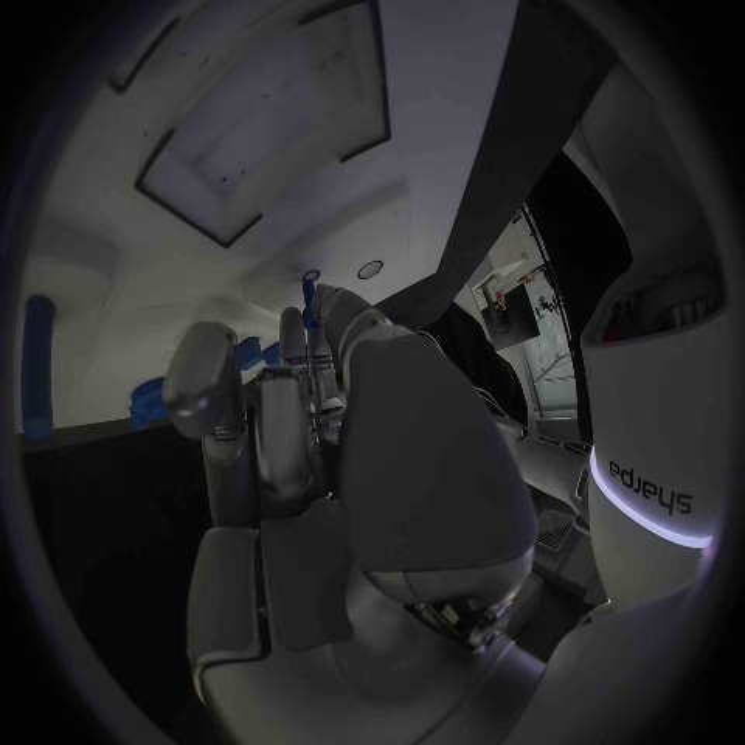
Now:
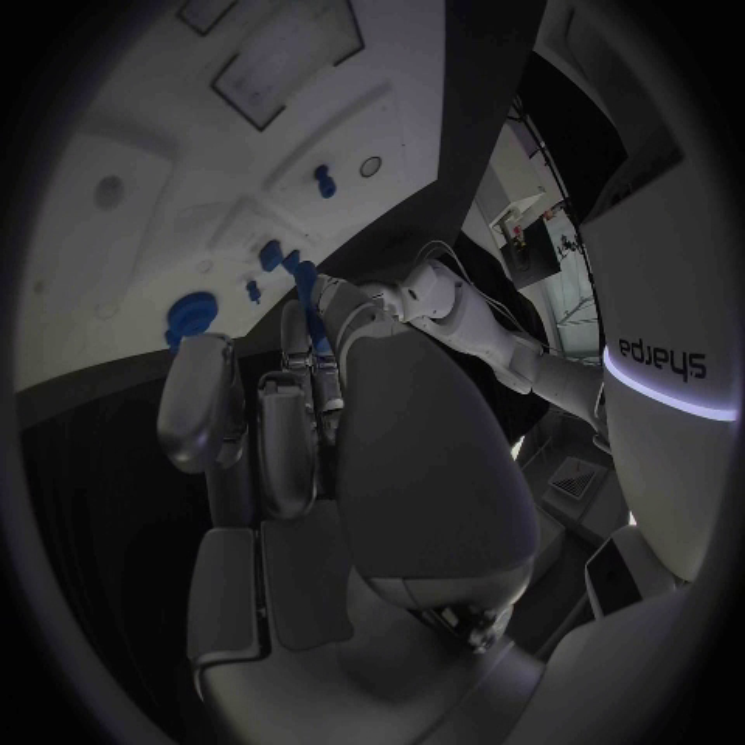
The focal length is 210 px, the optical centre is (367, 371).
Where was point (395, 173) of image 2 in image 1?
[394, 271]
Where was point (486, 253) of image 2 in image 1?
[468, 316]
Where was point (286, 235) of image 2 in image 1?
[266, 331]
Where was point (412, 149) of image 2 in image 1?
[417, 249]
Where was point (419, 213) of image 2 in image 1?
[412, 299]
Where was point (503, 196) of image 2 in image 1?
[488, 262]
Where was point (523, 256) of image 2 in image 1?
[504, 319]
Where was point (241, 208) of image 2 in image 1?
[211, 310]
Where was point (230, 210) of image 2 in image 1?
[198, 311]
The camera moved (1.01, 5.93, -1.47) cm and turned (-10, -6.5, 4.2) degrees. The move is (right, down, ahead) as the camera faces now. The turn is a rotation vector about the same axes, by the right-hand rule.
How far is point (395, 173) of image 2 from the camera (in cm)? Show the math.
Same point in image 1: (394, 271)
Lens distortion: too large to triangulate
Depth ≈ 18.4 cm
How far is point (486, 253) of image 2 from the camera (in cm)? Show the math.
Same point in image 1: (468, 316)
Lens distortion: too large to triangulate
Depth ≈ 119.3 cm
